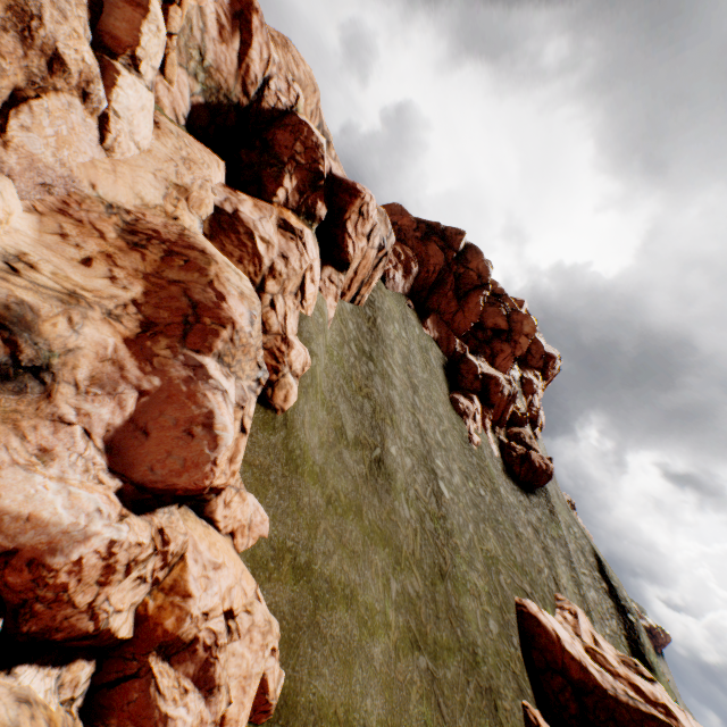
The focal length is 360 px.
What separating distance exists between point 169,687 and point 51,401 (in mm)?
6229

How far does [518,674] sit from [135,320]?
92.8 ft

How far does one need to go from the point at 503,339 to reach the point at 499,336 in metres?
0.75

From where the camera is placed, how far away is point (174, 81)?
13.9m

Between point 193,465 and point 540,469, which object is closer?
point 193,465

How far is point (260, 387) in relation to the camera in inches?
379

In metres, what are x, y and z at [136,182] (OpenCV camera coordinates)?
(-6.15, -4.91, 9.86)

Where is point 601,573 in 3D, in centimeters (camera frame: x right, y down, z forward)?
(3711, 3268, 5669)

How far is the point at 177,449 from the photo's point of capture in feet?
23.0

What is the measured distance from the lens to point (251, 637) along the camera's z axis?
9.82m

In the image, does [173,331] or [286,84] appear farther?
[286,84]

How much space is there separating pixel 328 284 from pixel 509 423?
3958cm

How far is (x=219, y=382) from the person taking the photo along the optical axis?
802 cm

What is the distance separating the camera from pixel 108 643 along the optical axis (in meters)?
6.83

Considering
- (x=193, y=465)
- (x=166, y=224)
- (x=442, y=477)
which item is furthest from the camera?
(x=442, y=477)

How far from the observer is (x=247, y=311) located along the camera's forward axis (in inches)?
368

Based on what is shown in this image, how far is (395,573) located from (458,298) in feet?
113

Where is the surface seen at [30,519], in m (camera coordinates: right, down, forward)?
(-4.76, 2.23, 5.19)

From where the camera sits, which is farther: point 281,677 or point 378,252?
point 378,252

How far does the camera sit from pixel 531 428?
206 feet

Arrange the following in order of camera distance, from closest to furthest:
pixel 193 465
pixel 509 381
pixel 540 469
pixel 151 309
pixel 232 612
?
pixel 193 465, pixel 151 309, pixel 232 612, pixel 540 469, pixel 509 381

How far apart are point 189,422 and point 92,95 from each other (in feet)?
25.9

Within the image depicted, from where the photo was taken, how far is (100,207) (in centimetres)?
858
